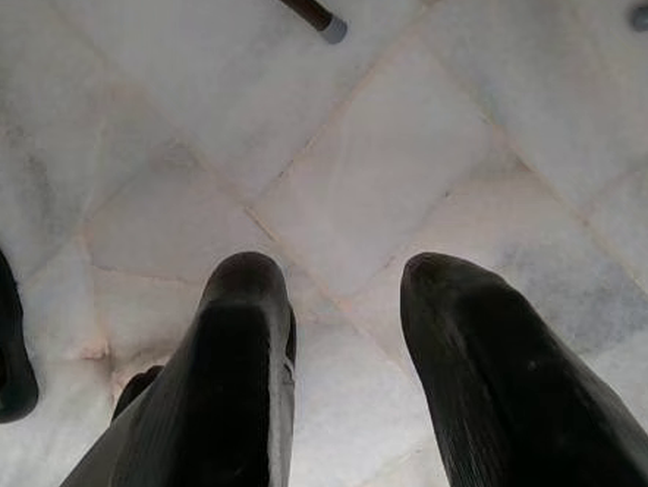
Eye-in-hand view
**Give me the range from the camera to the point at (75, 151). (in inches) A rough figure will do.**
~25in

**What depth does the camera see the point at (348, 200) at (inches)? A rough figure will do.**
~26in

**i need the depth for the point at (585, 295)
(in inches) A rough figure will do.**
~26in

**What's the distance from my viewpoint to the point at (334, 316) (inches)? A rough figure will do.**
~25in

